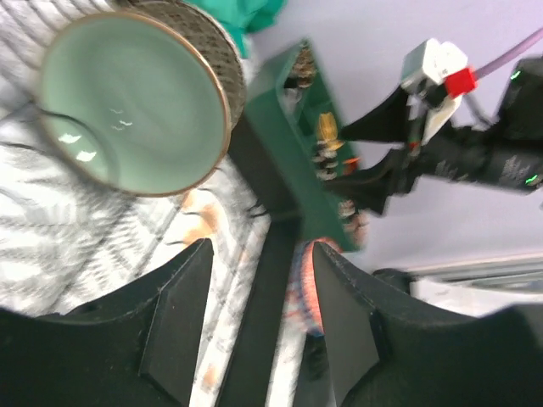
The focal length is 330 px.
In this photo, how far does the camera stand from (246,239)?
40.6 centimetres

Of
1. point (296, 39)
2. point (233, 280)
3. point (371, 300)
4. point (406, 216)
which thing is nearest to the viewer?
point (371, 300)

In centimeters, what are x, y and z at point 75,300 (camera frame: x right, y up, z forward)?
(-12.6, -6.3, 22.0)

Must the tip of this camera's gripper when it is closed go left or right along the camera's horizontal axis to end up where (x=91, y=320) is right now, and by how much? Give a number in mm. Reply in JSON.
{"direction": "left", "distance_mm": 31}

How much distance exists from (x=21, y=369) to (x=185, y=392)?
74 mm

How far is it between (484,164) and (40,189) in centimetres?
37.0

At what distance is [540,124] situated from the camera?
27.5 centimetres

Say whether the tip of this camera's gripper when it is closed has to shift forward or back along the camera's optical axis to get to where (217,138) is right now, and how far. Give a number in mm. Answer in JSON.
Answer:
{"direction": "forward", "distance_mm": 63}

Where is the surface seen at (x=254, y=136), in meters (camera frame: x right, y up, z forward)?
(-0.011, 0.075, 0.358)

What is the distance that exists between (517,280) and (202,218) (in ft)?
2.47

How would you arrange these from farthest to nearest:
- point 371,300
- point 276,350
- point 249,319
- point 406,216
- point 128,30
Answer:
point 406,216 > point 249,319 > point 276,350 > point 128,30 > point 371,300

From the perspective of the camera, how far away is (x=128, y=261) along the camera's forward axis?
0.854 feet

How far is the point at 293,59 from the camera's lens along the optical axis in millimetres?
439

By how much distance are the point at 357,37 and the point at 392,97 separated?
0.23 meters

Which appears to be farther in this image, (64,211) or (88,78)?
(64,211)

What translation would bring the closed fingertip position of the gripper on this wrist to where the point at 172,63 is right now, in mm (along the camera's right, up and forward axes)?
(-52, 101, 41)

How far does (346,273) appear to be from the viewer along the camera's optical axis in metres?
0.10

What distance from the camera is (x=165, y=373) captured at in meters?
0.08

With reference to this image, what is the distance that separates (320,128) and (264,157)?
0.649 feet

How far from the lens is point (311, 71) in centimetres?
55.2

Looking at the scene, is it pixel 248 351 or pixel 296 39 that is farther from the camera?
pixel 296 39

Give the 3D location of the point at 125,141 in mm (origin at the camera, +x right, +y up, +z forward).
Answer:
(-95, 45, 226)

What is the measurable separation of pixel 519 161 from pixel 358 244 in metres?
0.27

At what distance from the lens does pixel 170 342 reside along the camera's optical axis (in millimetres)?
87

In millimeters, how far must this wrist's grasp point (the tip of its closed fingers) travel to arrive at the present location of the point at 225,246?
225

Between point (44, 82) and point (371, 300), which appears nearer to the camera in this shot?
point (371, 300)

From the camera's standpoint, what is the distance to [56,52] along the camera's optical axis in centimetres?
18.4
